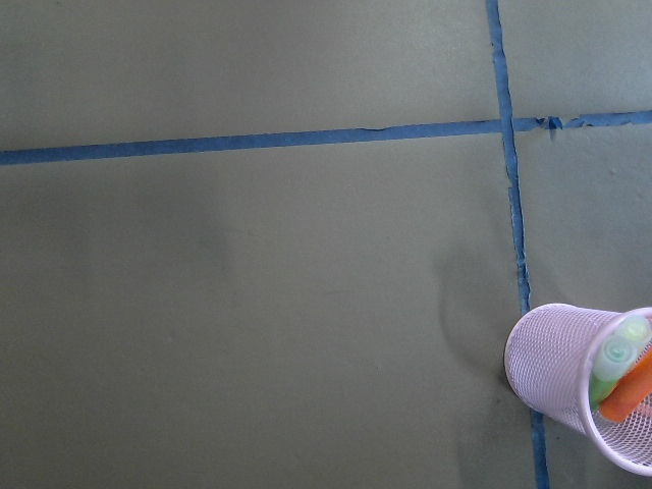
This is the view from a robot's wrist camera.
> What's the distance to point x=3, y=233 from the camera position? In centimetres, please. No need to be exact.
about 33 cm
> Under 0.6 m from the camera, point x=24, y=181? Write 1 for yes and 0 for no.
1
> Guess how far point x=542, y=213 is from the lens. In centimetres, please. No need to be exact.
about 36 cm
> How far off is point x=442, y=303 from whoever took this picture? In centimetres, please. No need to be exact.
about 35 cm
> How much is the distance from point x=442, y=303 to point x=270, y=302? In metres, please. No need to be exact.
about 0.13 m
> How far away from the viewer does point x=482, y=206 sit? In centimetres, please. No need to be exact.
about 35 cm
